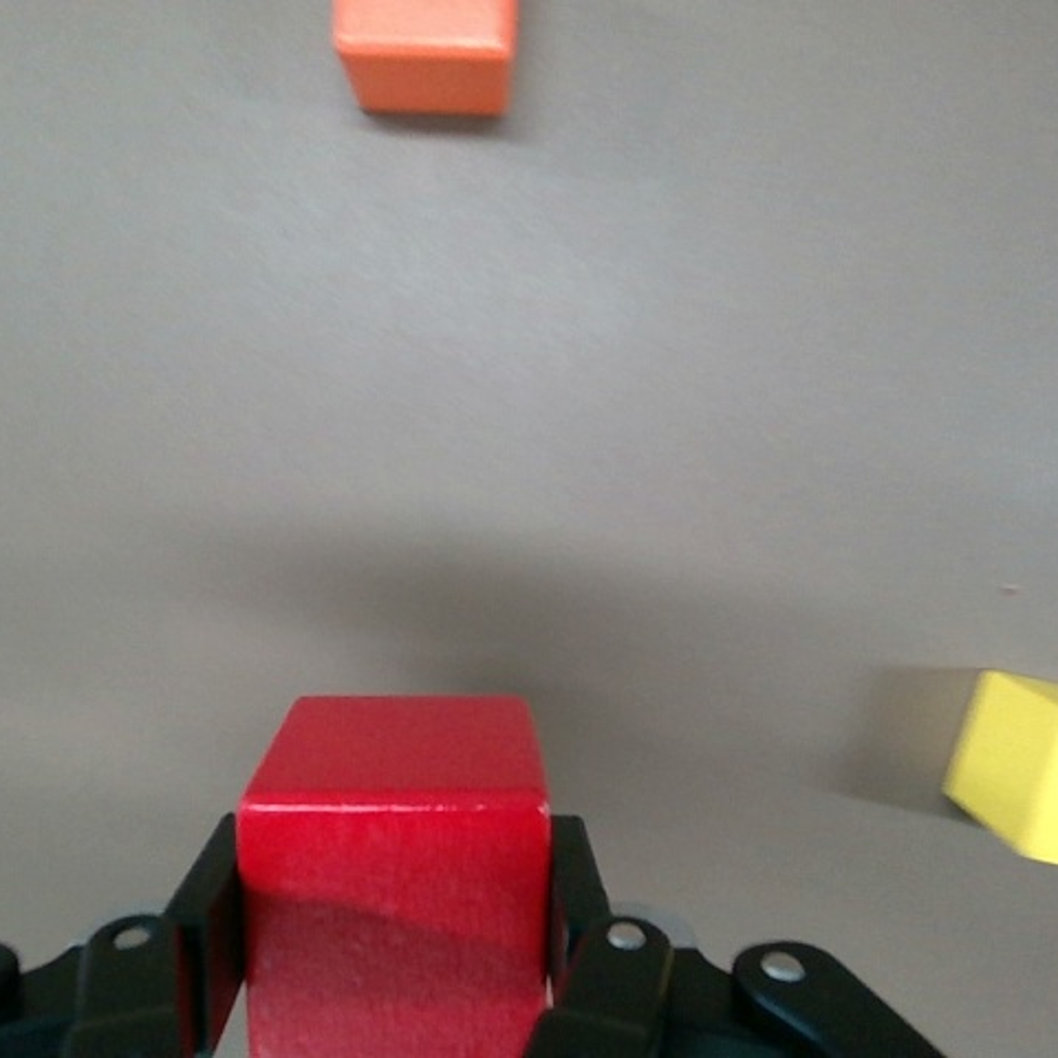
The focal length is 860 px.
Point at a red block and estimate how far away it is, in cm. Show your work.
Location: (393, 860)
Edge pixels: (239, 877), (549, 877)
Size in the image = 549 − 239 = 310 px
Actual size ≈ 5.0 cm
Depth = focal length × actual size ÷ size in the image = 860 × 5.0 ÷ 310 = 13.9 cm
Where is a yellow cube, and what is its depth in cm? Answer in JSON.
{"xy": [1054, 776], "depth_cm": 26.4}
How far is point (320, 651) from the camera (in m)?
0.312
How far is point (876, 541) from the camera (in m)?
0.300
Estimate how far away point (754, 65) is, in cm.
27.7
